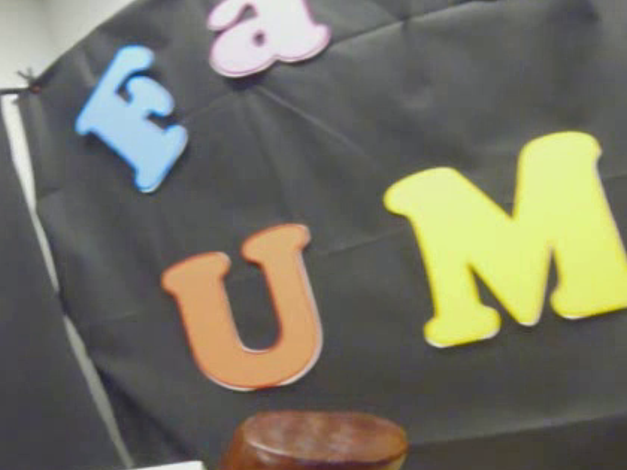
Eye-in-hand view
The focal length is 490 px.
Compared with the surface at [153, 412], is the surface at [488, 72] farther from the camera?

no

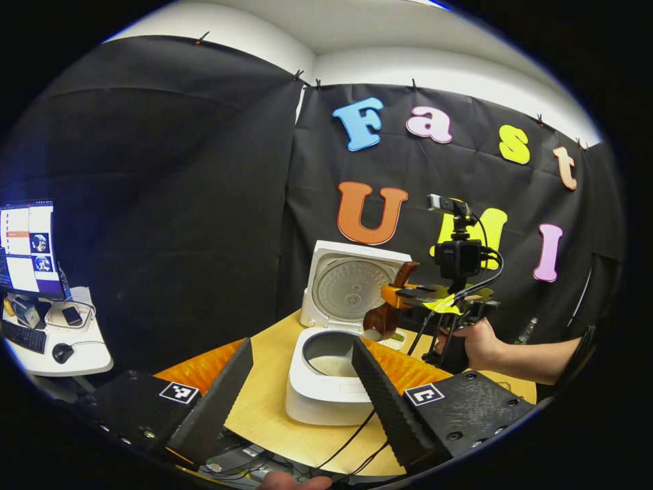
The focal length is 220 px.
Compared with the surface at [344, 246], is the surface at [192, 280] farther from the camera?

yes

